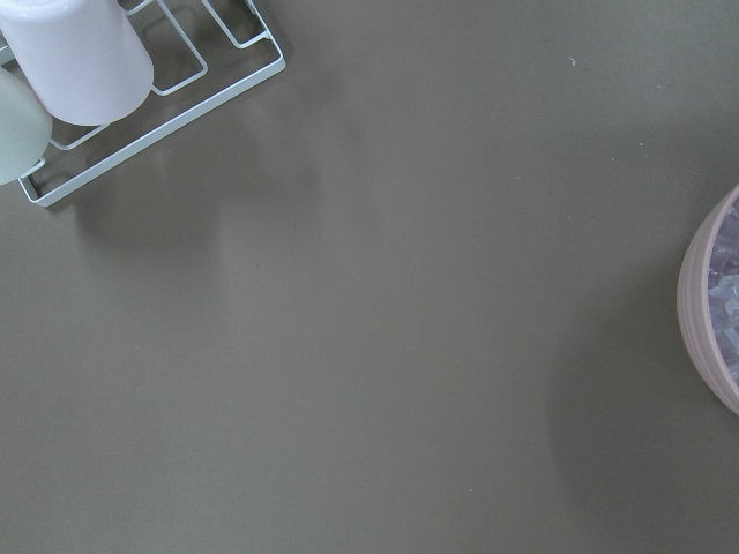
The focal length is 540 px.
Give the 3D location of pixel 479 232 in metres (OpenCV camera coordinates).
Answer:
(0.084, -0.037, 0.412)

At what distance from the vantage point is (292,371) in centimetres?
40.5

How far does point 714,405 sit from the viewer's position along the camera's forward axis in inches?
15.40

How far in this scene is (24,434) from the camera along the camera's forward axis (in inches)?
16.01

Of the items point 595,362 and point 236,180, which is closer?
point 595,362

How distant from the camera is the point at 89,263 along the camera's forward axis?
1.380 ft

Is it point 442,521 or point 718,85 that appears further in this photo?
point 718,85

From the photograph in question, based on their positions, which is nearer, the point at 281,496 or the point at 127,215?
the point at 281,496

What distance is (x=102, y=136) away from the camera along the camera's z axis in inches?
16.93

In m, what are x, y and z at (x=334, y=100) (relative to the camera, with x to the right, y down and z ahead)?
(-0.029, -0.143, 0.429)

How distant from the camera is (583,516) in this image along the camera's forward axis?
38.5cm

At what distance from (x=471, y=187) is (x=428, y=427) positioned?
0.185 m

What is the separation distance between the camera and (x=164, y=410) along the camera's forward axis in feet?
1.329

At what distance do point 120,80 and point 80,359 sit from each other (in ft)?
0.701

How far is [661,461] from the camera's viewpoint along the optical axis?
1.273ft

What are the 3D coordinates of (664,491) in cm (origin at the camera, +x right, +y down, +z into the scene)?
(21.2, 15.2, 38.5)

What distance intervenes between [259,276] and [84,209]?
151 millimetres

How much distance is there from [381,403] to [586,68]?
1.008 feet

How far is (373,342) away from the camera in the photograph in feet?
1.330

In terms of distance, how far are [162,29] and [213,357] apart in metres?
0.271

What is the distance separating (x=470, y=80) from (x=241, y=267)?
0.233 meters
